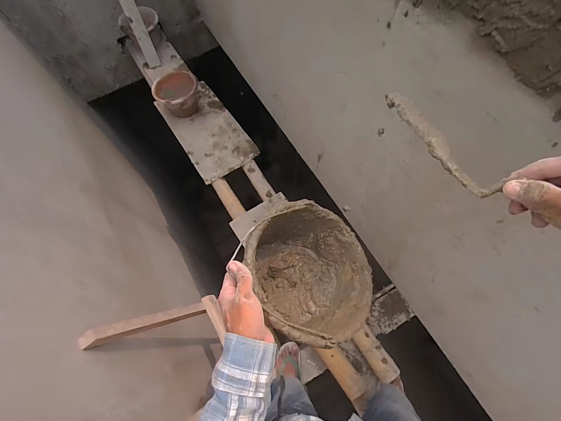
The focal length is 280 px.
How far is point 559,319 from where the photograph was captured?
600 millimetres

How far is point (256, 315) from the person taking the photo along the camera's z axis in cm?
33.6

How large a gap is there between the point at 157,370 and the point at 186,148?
115.5 cm

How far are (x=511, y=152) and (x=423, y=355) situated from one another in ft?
5.309

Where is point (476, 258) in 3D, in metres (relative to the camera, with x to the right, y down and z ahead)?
(0.533, 0.132, 0.752)

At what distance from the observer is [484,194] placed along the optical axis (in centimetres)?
30.1

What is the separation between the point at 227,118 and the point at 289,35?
0.736 meters

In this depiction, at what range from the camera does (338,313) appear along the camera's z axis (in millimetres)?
505

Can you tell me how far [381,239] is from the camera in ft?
3.889

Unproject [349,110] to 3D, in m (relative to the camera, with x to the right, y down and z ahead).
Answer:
(0.229, -0.333, 0.924)

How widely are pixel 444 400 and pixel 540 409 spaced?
90.7 centimetres

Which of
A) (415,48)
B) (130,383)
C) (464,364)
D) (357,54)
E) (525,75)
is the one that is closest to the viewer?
(525,75)

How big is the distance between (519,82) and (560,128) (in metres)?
0.094

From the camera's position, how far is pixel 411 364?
172.1 cm

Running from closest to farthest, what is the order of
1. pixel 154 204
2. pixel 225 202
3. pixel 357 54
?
pixel 357 54
pixel 225 202
pixel 154 204

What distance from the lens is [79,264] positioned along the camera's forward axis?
105.8 cm

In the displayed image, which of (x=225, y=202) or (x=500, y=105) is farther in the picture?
(x=225, y=202)

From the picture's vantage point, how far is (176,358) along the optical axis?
125.1 cm

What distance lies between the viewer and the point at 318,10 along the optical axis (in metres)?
0.814

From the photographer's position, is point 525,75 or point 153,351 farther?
point 153,351

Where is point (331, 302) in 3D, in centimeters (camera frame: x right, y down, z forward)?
(9.9, 17.8, 53.4)

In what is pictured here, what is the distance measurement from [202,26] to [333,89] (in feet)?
5.934

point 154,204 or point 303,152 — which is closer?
point 303,152
